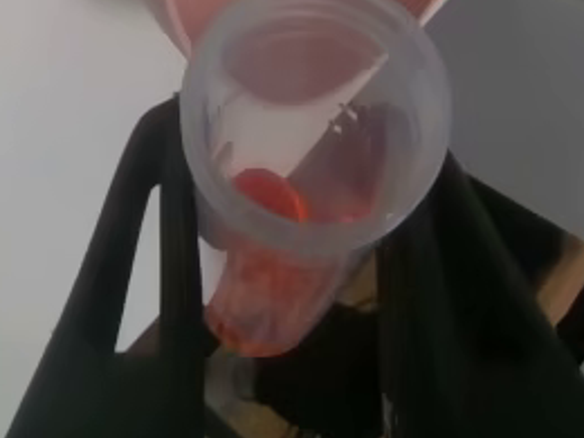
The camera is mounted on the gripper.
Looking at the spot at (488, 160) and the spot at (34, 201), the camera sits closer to the spot at (34, 201).
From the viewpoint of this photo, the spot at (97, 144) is 315mm away.
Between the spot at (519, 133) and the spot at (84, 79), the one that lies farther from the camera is the spot at (519, 133).
